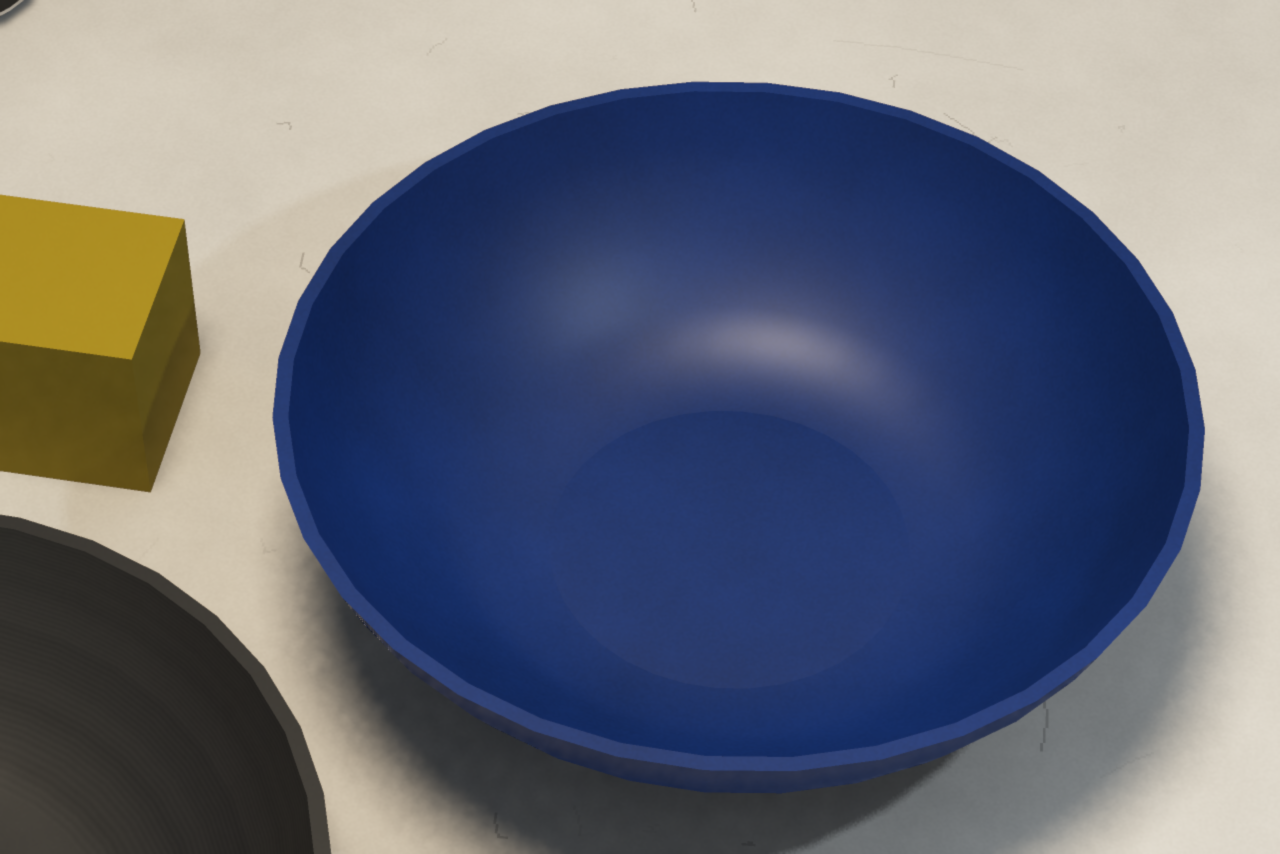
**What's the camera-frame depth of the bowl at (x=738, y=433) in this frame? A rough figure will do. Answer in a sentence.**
The bowl at (x=738, y=433) lies at roughly 66 centimetres from the camera.

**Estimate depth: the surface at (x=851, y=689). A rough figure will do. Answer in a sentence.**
The surface at (x=851, y=689) appears at a camera distance of 62 centimetres.

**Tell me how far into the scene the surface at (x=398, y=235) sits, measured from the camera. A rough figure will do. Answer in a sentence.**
The surface at (x=398, y=235) lies at roughly 65 centimetres from the camera.

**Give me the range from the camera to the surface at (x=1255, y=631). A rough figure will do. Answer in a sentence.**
Measured from the camera, the surface at (x=1255, y=631) is 64 centimetres away.

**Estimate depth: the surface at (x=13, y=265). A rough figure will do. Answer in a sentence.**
The distance from the camera to the surface at (x=13, y=265) comes out to 64 centimetres.

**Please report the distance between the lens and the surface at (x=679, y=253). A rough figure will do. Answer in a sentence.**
The range from the camera to the surface at (x=679, y=253) is 68 centimetres.

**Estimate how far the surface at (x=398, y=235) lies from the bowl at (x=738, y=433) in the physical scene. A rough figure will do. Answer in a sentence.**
Between the bowl at (x=738, y=433) and the surface at (x=398, y=235), the distance is 8 centimetres.

